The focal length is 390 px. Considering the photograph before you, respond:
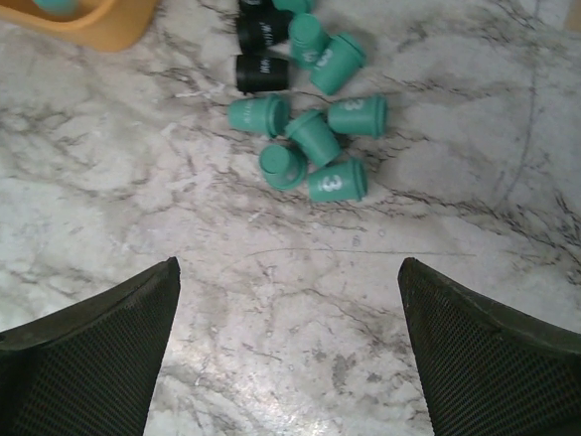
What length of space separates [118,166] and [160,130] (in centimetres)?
5.2

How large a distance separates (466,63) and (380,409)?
11.57 inches

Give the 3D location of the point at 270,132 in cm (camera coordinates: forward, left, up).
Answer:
(32.0, 1.6, 7.0)

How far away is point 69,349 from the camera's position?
0.08 m

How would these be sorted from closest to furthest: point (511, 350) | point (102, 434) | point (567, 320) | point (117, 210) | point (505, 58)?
point (511, 350), point (102, 434), point (567, 320), point (505, 58), point (117, 210)

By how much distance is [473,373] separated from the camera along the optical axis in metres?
0.09

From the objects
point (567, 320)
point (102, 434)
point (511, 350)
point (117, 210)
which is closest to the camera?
point (511, 350)

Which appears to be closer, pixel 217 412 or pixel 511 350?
pixel 511 350

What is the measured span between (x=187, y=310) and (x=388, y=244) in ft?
0.60

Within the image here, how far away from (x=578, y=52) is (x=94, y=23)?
15.22 inches

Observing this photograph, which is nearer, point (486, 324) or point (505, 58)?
point (486, 324)

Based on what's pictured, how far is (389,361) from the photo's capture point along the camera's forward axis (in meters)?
0.31

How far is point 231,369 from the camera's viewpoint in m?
0.33

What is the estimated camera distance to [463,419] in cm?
9.1

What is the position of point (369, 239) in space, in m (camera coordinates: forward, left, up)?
(0.323, -0.066, -0.018)

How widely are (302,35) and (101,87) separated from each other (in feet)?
0.67

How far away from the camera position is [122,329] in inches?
4.00

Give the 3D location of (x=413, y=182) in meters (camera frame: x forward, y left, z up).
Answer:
(0.322, -0.102, 0.029)

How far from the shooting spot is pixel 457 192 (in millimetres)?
315

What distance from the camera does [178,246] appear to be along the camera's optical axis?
1.145 ft

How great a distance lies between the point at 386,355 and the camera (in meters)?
0.31

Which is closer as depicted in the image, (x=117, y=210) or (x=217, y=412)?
(x=217, y=412)

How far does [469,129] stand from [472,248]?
9.8cm
